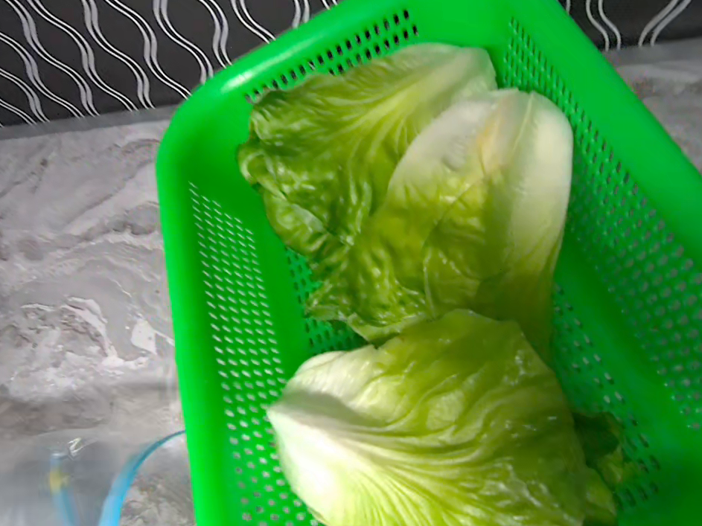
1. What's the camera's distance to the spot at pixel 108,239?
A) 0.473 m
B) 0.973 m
A
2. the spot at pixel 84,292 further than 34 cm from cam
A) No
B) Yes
B
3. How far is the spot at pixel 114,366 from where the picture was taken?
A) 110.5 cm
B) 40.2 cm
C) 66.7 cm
B
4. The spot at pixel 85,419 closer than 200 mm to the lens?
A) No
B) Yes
A
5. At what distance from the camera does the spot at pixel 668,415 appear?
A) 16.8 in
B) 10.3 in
B
